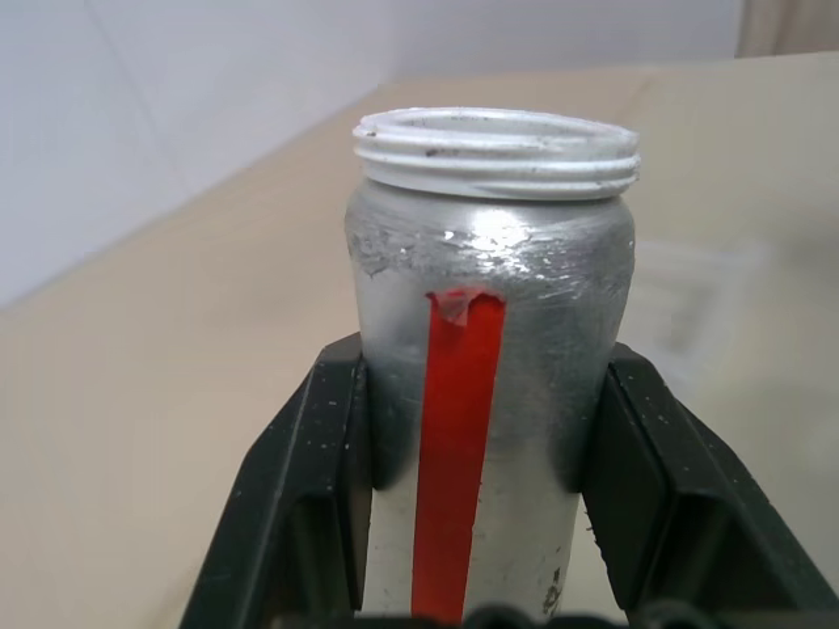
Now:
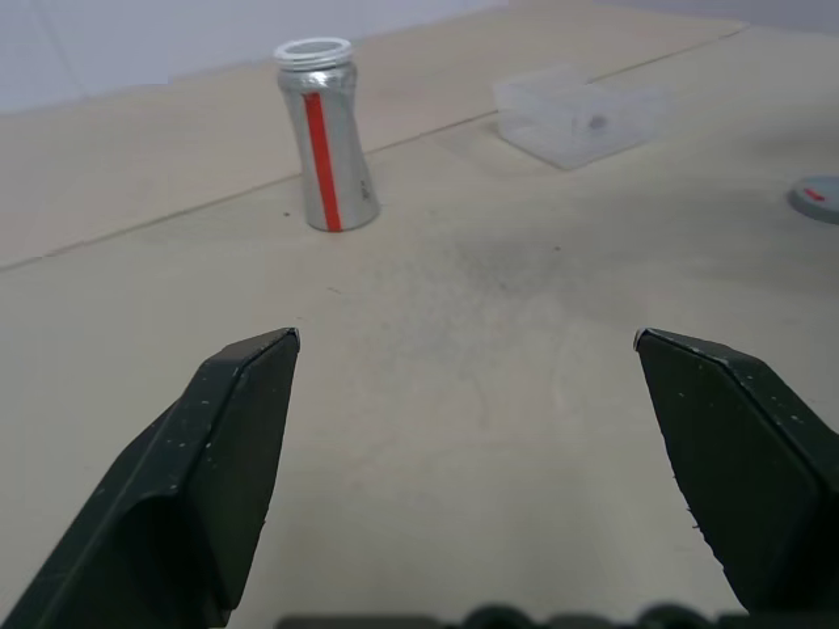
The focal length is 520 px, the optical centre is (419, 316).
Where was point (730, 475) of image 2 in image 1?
on the gripper
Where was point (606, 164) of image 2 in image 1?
[683, 351]
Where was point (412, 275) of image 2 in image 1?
out of view
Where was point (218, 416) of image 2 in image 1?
on the gripper
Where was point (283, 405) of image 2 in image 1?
on the gripper
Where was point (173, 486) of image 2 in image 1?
on the gripper
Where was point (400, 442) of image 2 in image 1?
out of view
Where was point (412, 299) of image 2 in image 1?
out of view
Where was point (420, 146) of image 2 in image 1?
hidden
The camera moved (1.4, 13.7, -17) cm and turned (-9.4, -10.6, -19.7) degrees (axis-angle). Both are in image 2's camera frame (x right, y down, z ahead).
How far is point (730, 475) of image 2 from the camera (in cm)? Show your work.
Match in image 1: it moves with the camera, so can't triangulate
Depth by eye ≈ 7.3 cm
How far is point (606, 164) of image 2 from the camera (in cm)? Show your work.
Match in image 1: (683, 351)
Lens distortion: small
With the camera's turn undone = (683, 351) rotated by (9.4, 10.6, 19.7) degrees = (795, 380)
Shift in y = 380 - 164 = 216 px
Pixels from centre = 380 - 316 = 64 px
Depth = (focal length · move down - pixels from centre · move ahead) / shift = (520 · 13.7 - 64 · (-17)) / 216 = (7124 - (-1088)) / 216 = 8212 / 216 = 38.0 cm
